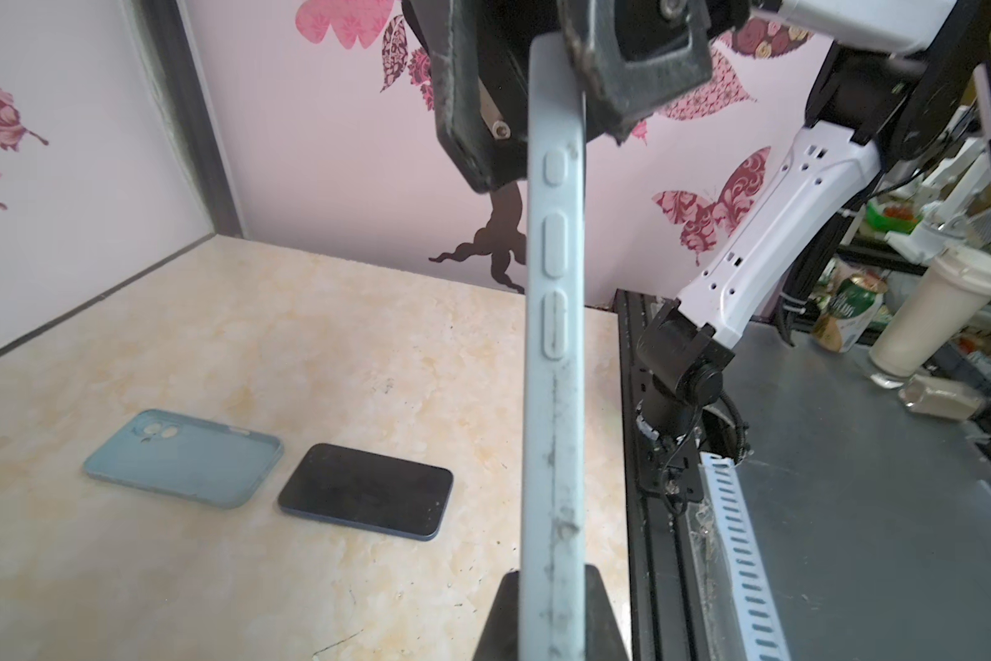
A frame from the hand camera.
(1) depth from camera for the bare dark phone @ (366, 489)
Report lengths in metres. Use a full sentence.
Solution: Looking through the camera, the bare dark phone @ (366, 489) is about 0.397 m away.
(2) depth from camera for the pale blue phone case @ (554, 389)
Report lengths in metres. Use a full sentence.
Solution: Looking through the camera, the pale blue phone case @ (554, 389) is about 0.071 m away.
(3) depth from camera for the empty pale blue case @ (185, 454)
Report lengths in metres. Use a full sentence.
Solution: Looking through the camera, the empty pale blue case @ (185, 454) is about 0.403 m away.
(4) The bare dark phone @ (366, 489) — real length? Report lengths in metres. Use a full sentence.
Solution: In real life, the bare dark phone @ (366, 489) is about 0.149 m long.
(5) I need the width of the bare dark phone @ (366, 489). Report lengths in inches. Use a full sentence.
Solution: The breadth of the bare dark phone @ (366, 489) is about 2.8 in.
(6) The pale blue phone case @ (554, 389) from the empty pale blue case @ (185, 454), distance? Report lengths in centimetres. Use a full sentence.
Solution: A straight line from the pale blue phone case @ (554, 389) to the empty pale blue case @ (185, 454) would be 48.9 cm long.
